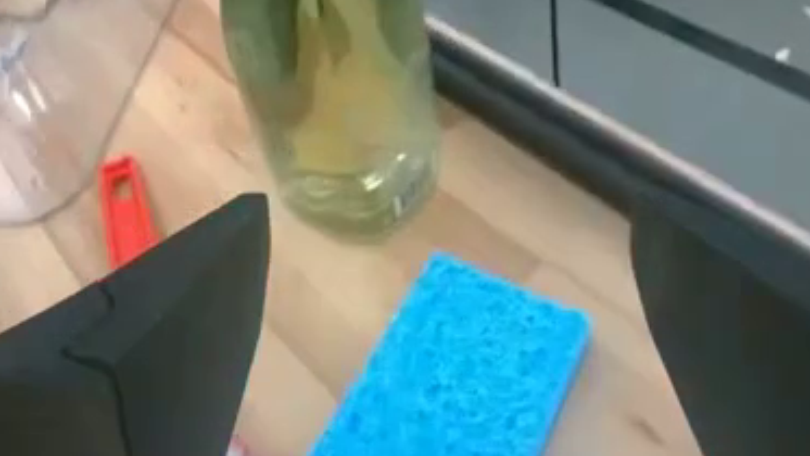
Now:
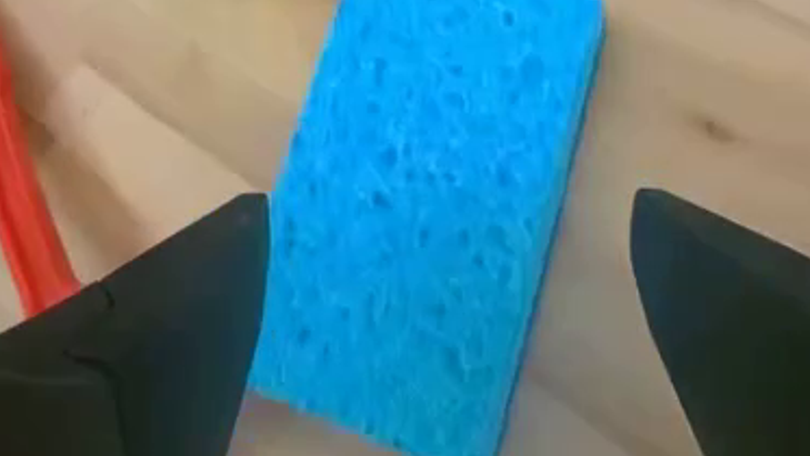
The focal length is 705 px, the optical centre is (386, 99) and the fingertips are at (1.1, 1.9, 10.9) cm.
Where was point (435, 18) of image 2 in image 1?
[482, 304]
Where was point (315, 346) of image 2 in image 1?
out of view
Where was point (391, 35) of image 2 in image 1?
[451, 308]
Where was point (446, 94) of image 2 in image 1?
[481, 357]
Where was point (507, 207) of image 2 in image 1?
[509, 443]
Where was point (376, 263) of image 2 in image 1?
out of view
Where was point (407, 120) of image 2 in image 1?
[451, 367]
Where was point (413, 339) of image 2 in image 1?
out of view
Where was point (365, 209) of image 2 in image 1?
[411, 420]
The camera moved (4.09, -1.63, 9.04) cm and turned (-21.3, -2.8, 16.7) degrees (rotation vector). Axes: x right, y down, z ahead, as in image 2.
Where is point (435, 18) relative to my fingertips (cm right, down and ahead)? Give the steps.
Match in image 1: (482, 304)
Lens distortion: small
Without the rotation = (482, 304) rotated by (21.3, 2.8, -16.7) degrees = (530, 0)
Parallax in x = 530 - 435 = 95 px
Pixels from centre = 530 - 386 = 144 px
Depth = (focal length * move right - pixels from centre * move ahead) / parallax = (705 * 4.09 - 144 * 9.04) / 95 = (2883.45 - 1301.76) / 95 = 1581.69 / 95 = 16.6 cm
Right of the camera = (x - centre x) * depth / focal length = (435 - 386) * 16.6 / 705 = 1.2 cm
Down from the camera = (y - centre y) * depth / focal length = (18 - 99) * 16.6 / 705 = -1.9 cm
Offset = (right, down, depth) - fingertips = (1.2, -1.9, 16.6) - (1.1, 1.9, 10.9) = (0.1, -3.8, 5.7) cm
Between the fingers? no
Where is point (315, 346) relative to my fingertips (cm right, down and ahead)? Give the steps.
Match in image 1: out of view, so can't triangulate
Depth ~ 14.7 cm
Right of the camera = (x - centre x) * depth / focal length = (315 - 386) * 14.7 / 705 = -1.5 cm
Down from the camera = (y - centre y) * depth / focal length = (346 - 99) * 14.7 / 705 = 5.2 cm
Offset = (right, down, depth) - fingertips = (-1.5, 5.2, 14.7) - (1.1, 1.9, 10.9) = (-2.6, 3.3, 3.8) cm
Between the fingers? no
